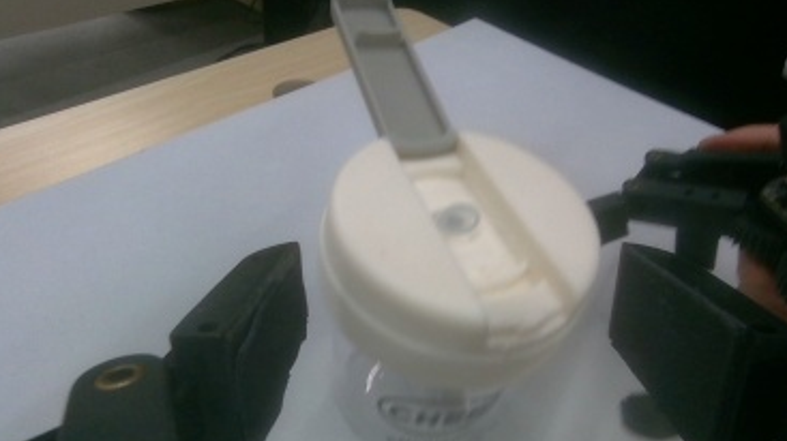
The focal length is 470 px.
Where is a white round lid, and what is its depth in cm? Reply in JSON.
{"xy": [459, 245], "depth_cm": 13.0}
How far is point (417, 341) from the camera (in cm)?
11.3
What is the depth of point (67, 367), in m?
0.199
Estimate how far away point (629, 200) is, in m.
0.213
